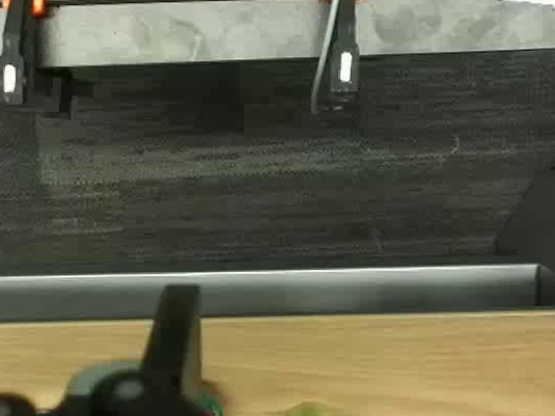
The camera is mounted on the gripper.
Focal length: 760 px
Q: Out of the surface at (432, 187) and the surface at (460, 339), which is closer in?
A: The surface at (460, 339)
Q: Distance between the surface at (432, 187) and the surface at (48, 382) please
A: 46.6 inches
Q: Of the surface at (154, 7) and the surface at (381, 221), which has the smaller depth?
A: The surface at (154, 7)
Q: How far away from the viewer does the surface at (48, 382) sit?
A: 19.7 inches
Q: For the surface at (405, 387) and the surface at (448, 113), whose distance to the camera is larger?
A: The surface at (448, 113)
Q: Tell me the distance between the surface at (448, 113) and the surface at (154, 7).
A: 42.5 inches
